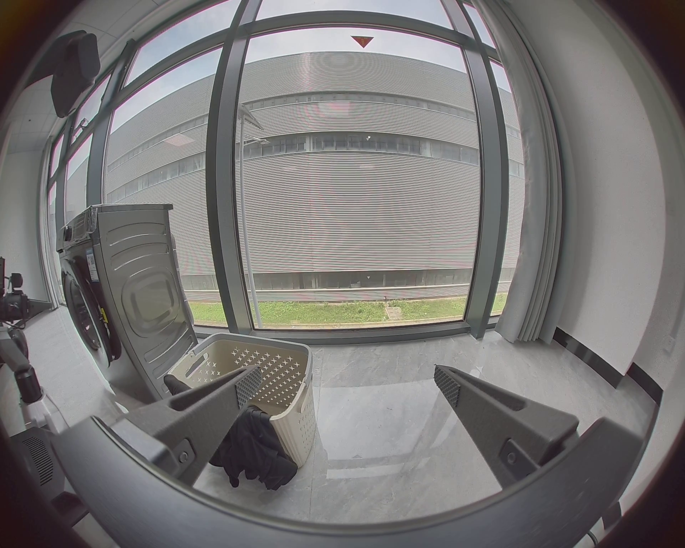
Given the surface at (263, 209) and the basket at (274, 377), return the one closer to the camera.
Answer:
the basket at (274, 377)
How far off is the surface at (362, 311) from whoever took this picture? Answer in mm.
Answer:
around 1106 mm
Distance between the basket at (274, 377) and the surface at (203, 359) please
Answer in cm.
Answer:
around 25.4 cm
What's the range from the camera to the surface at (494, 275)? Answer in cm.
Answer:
around 88.8 cm
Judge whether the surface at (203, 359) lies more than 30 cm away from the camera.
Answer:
yes
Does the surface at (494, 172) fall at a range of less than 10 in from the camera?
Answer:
no
